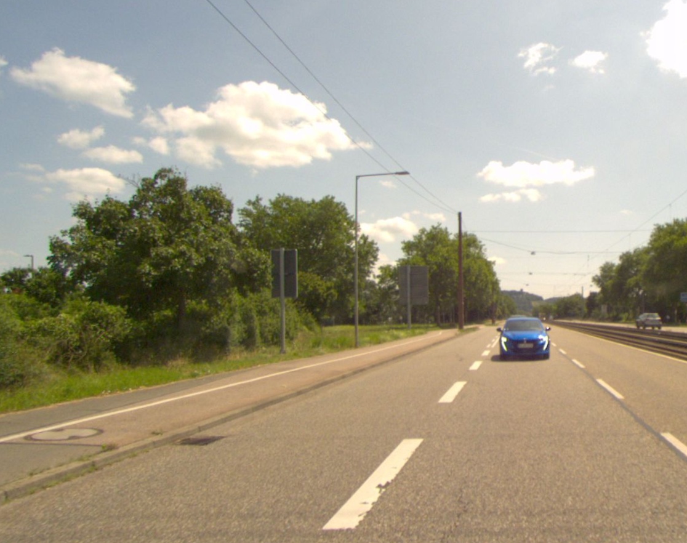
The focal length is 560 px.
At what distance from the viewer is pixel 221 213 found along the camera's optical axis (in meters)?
18.7

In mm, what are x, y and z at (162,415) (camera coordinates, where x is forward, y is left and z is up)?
(10378, 2748, -2420)

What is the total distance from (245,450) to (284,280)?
47.5ft

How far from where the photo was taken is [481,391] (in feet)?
38.5

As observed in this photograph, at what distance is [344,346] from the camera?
1024 inches

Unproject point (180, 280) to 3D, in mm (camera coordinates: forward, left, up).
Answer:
(16322, 3784, -304)

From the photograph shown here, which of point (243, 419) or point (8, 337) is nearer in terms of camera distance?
point (243, 419)

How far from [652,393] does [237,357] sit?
46.3ft

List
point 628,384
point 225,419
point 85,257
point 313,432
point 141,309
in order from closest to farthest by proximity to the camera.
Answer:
point 313,432 → point 225,419 → point 628,384 → point 85,257 → point 141,309

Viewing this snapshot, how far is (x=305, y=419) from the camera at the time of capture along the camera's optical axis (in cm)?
998

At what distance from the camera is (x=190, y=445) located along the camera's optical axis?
337 inches

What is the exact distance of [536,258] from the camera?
62971 mm

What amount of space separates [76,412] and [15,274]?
44.3 metres

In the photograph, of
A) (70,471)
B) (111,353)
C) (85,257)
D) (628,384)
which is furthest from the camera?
(85,257)

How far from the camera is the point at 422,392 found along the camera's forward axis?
40.3 ft

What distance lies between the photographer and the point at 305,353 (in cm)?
2202

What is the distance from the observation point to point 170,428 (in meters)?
9.35

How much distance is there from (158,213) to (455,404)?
11.4 m

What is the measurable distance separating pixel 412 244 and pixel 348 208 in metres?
8.79

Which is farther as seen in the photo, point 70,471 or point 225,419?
point 225,419

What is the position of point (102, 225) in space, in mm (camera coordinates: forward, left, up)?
(18059, 6011, 1121)

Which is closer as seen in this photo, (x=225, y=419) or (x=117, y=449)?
(x=117, y=449)

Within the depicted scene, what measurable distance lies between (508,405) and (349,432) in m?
3.18
